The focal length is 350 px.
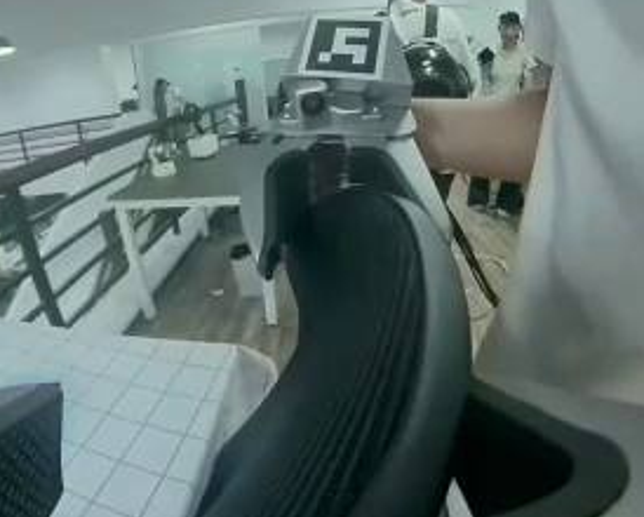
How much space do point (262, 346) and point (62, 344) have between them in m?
1.156

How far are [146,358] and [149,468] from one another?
0.748 ft

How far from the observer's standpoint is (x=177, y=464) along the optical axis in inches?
16.97

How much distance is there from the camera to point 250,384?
65.6 cm

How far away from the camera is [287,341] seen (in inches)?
69.07

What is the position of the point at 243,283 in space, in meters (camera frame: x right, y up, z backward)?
(-0.452, -0.151, -2.051)

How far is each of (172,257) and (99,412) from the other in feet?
6.577

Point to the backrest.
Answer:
(318, 442)

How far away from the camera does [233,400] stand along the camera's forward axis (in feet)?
1.924

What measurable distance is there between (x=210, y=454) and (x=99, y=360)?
29.1 centimetres

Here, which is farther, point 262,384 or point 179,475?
point 262,384

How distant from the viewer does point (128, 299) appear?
1.824 m

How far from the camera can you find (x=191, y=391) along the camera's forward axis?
1.790 ft

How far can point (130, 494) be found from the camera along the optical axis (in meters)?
0.381

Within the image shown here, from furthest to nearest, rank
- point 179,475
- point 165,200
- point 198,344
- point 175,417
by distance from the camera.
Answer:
point 165,200 → point 198,344 → point 175,417 → point 179,475

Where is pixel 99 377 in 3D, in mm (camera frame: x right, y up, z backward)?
(-379, -223, -547)

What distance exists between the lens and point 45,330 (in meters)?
0.643

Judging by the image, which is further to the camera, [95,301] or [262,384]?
[95,301]
